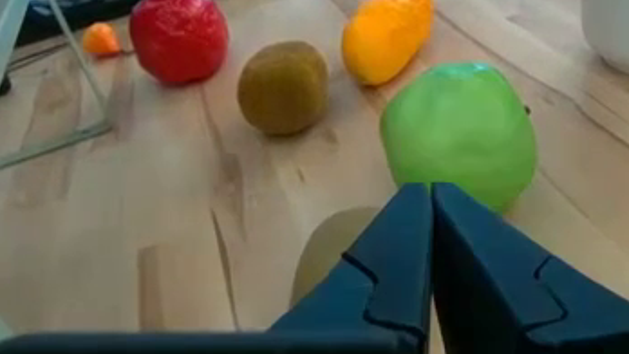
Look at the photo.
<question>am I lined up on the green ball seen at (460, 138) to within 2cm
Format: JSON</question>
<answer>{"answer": false}</answer>
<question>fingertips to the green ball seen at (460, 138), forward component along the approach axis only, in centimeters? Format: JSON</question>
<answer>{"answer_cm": 14.7}</answer>
